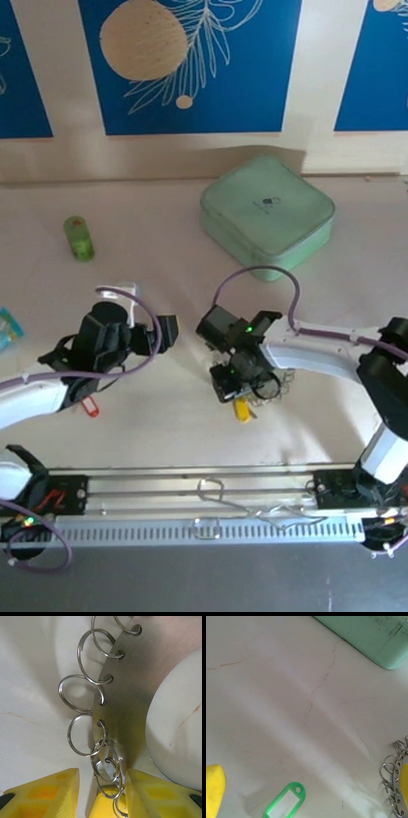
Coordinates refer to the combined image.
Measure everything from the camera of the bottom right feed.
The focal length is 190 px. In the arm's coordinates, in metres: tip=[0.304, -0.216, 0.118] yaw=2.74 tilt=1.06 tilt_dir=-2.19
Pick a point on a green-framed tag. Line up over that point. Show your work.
Green-framed tag: at (285, 806)
Spot straight below the gripper: (273, 796)
Error right in the image ≈ 0.012 m
Error up in the image ≈ -0.008 m
Image right, in the arm's axes = (cos(yaw), sin(yaw)) = (cos(2.74), sin(2.74)) = (-0.920, 0.391)
Image up, in the arm's axes = (-sin(yaw), cos(yaw)) = (-0.391, -0.920)
Move = error right * image right + error up * image up = 0.012 * (-0.920, 0.391) + (-0.008) * (-0.391, -0.920) = (-0.008, 0.012) m
Goal = tip + move = (0.304, -0.216) + (-0.008, 0.012) = (0.296, -0.204) m
Length of the move = sqrt((-0.008)^2 + 0.012^2) = 0.014 m
Lined up already (within 0.02 m)? 0.014 < 0.02, so yes
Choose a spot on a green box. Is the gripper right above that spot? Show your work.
Green box: at (375, 625)
Spot straight below the gripper: (273, 796)
Error right in the image ≈ 0.123 m
Error up in the image ≈ 0.238 m
Image right, in the arm's axes = (cos(yaw), sin(yaw)) = (cos(2.74), sin(2.74)) = (-0.920, 0.391)
Image up, in the arm's axes = (-sin(yaw), cos(yaw)) = (-0.391, -0.920)
Move = error right * image right + error up * image up = 0.123 * (-0.920, 0.391) + 0.238 * (-0.391, -0.920) = (-0.206, -0.171) m
Goal = tip + move = (0.304, -0.216) + (-0.206, -0.171) = (0.098, -0.387) m
Length of the move = sqrt((-0.206)^2 + (-0.171)^2) = 0.268 m
Lined up (within 0.02 m)? 0.268 >= 0.02, so no
